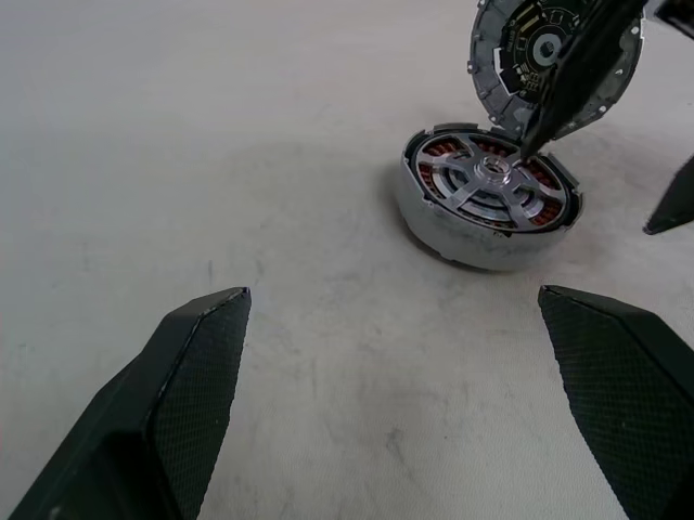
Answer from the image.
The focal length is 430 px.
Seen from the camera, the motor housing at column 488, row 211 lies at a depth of twenty centimetres.
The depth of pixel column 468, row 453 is fifteen centimetres.
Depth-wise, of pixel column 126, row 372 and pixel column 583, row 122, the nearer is pixel column 126, row 372.
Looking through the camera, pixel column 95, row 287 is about eighteen centimetres away.
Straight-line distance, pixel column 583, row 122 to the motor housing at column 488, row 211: seven centimetres.
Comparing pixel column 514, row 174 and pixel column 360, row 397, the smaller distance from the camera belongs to pixel column 360, row 397.
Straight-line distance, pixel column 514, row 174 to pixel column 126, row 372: twenty centimetres.
